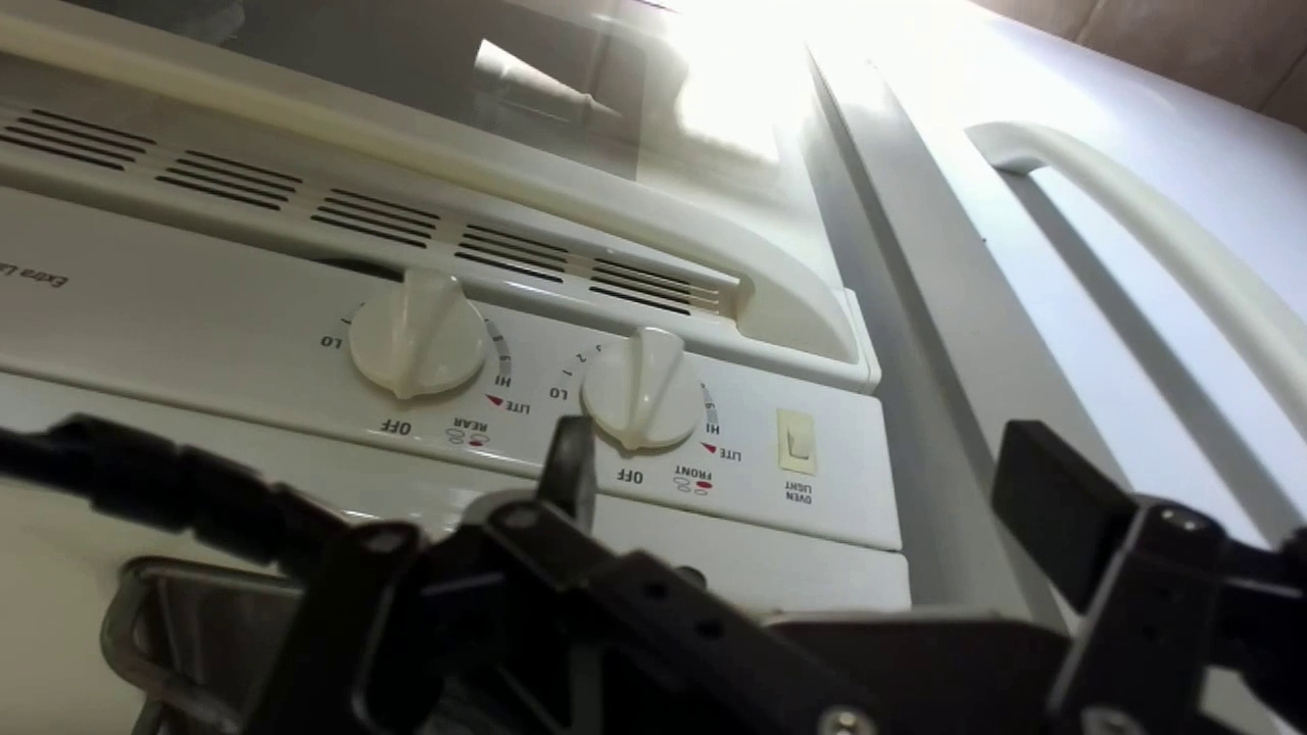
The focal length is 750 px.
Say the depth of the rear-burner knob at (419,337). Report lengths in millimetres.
It's about 277 mm away.
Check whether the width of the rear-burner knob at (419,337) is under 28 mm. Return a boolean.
false
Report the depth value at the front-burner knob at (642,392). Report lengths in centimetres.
I'd say 29.4 cm.
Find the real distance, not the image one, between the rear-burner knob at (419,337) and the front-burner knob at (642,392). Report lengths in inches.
3.4 in
